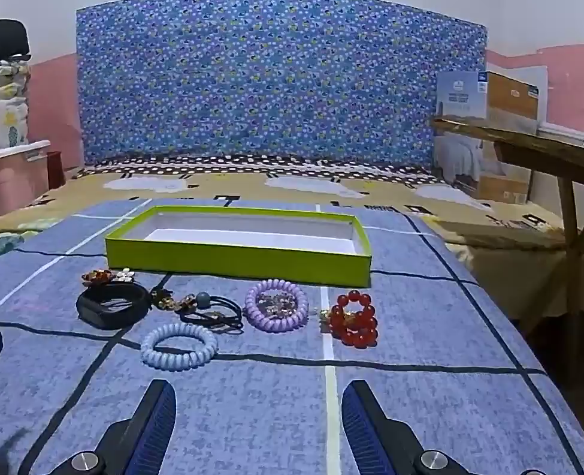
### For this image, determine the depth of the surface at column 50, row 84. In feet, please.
4.7 feet

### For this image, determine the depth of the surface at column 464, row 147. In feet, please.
4.6 feet

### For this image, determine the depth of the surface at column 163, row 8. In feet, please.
4.6 feet

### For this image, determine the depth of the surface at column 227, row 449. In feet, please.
0.5 feet

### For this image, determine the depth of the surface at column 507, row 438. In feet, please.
0.6 feet

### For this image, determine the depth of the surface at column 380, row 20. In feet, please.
4.9 feet

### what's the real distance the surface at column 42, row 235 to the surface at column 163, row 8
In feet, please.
4.7 feet

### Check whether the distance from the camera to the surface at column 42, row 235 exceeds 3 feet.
No

